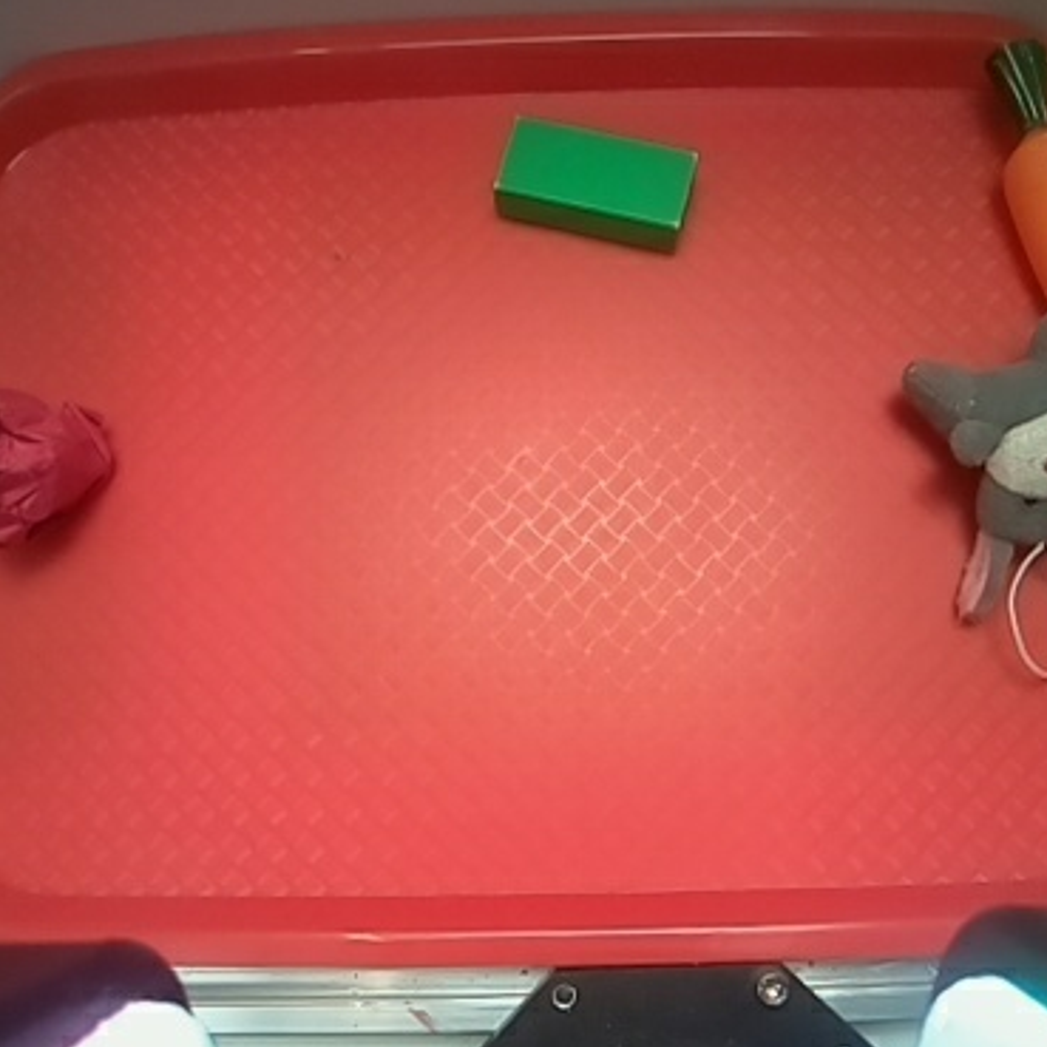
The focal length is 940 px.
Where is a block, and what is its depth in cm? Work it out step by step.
Pixel: (600, 183)
Opposite edges: (499, 163), (687, 204)
Span in pixels = √((687 - 499)² + (204 - 163)²) = 192 px
Real span ≈ 6.3 cm
Depth = focal length · real span / span in pixels = 940 · 6.3 / 192 = 30.8 cm
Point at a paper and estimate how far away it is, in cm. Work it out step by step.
Pixel: (21, 466)
Opposite edges: (22, 392), (22, 537)
Span in pixels = 537 - 392 = 145 px
Real span ≈ 4.3 cm
Depth = focal length · real span / span in pixels = 940 · 4.3 / 145 = 27.9 cm
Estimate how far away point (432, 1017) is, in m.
0.286
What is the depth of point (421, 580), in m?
0.300
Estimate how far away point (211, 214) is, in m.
0.315
